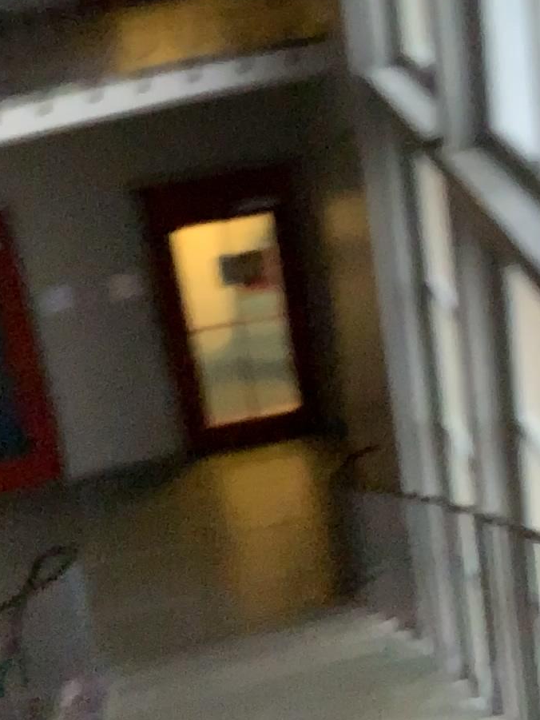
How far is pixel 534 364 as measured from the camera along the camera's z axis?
3.72m

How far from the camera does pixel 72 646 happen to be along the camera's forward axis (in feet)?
16.2

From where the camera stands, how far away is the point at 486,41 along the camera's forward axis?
4.65 m

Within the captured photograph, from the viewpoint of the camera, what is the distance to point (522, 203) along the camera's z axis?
3870mm

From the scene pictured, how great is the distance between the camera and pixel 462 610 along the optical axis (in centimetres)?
493
